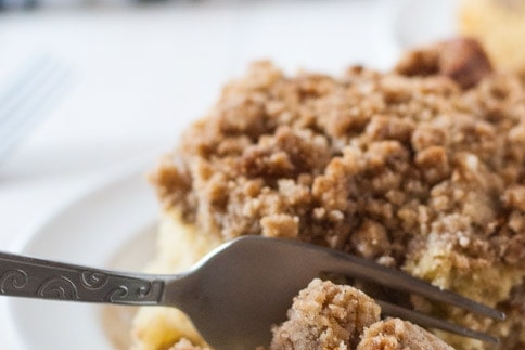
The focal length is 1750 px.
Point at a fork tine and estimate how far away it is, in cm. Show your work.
Pixel: (411, 284)
Opposite edges: (335, 258), (504, 316)
Apparent span = sqrt((504 - 335)**2 + (316 - 258)**2) = 179 px
True span ~ 3.7 cm
Depth = focal length * true span / apparent span = 1750 * 3.7 / 179 = 36.2 cm
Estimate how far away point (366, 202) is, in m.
0.376
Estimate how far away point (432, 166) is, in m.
0.381
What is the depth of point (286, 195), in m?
0.373
